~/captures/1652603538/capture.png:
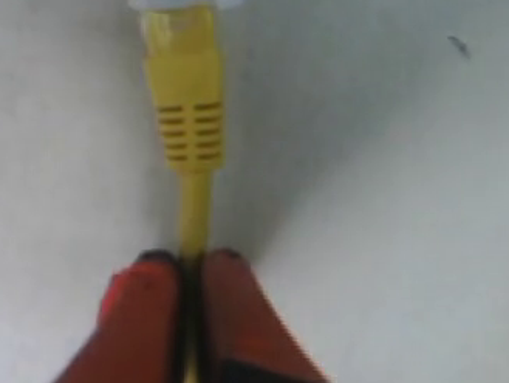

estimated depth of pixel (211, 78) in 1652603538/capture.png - 11.1 centimetres.
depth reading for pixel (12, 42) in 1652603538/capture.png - 12.0 centimetres.
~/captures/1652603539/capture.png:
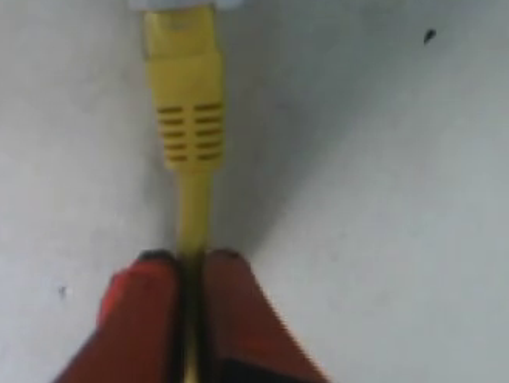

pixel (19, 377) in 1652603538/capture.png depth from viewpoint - 13.5 centimetres.
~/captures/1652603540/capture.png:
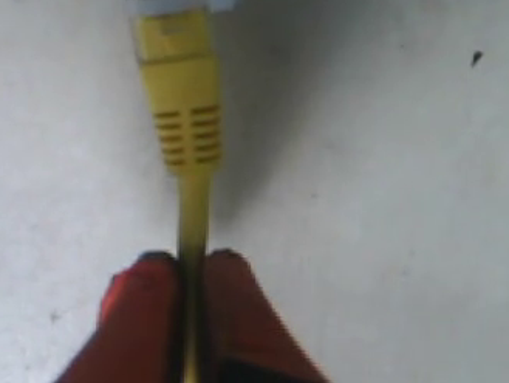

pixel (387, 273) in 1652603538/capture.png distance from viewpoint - 14.5 centimetres.
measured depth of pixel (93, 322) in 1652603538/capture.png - 13.5 centimetres.
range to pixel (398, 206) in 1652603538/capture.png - 14.2 centimetres.
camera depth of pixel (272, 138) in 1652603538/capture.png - 13.4 centimetres.
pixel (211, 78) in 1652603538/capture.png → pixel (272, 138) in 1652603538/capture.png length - 2.6 centimetres.
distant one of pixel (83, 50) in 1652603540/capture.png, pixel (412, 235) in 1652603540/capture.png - Pixel (412, 235) in 1652603540/capture.png.
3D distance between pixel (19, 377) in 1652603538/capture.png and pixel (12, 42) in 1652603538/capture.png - 5.8 centimetres.
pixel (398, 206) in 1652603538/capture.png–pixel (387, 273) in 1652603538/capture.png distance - 1.3 centimetres.
